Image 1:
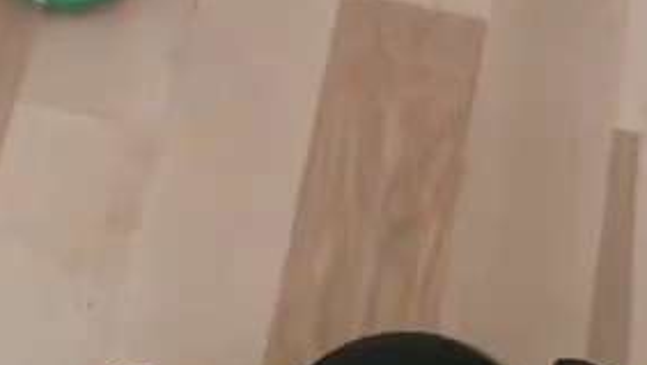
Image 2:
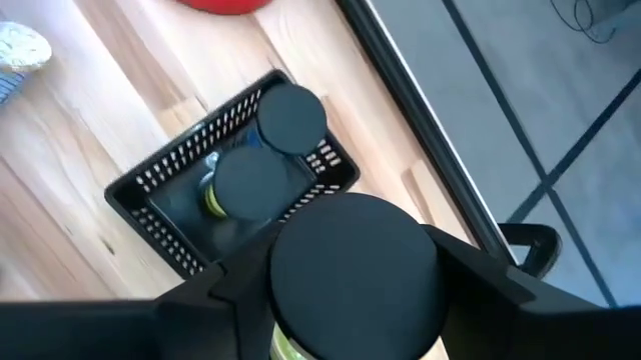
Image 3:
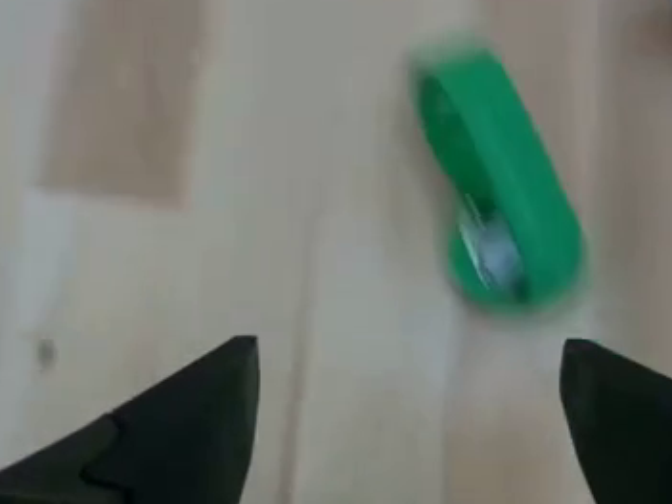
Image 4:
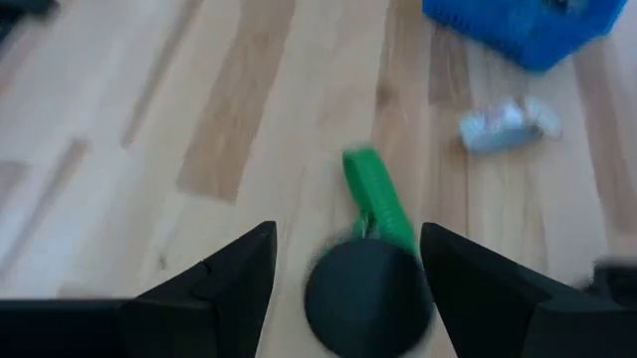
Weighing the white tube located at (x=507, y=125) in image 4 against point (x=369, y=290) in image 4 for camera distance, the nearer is point (x=369, y=290) in image 4.
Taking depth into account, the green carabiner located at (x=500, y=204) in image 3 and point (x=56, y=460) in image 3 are 13.1 centimetres apart.
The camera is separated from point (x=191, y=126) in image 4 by 25.2 centimetres.
